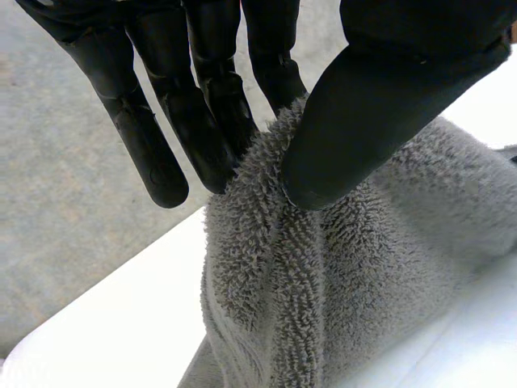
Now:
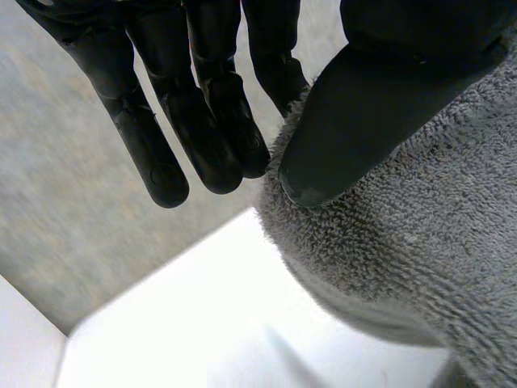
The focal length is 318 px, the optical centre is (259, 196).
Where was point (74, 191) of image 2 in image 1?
[1, 192]
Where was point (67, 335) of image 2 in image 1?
[5, 357]
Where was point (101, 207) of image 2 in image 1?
[37, 209]
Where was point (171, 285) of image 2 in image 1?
[125, 292]
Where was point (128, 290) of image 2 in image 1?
[77, 300]
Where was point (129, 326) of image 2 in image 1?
[77, 342]
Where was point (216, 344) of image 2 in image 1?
[174, 359]
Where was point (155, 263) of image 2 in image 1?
[107, 267]
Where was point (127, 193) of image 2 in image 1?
[68, 192]
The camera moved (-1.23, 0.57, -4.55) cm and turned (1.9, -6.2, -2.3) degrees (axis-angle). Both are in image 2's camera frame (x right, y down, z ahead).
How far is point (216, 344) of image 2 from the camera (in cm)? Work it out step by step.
Match in image 1: (174, 359)
Lens distortion: small
Without the rotation = (174, 359) rotated by (-1.9, 6.2, 2.3) degrees = (202, 366)
Parallax in y = 366 - 344 = 22 px
Pixels from centre = 366 - 196 = 170 px
Depth = (focal length × move down - pixels from centre × move ahead) / parallax = (318 × 0.57 - 170 × (-4.55)) / 22 = (181.26 - (-773.5)) / 22 = 954.76 / 22 = 43.4 cm
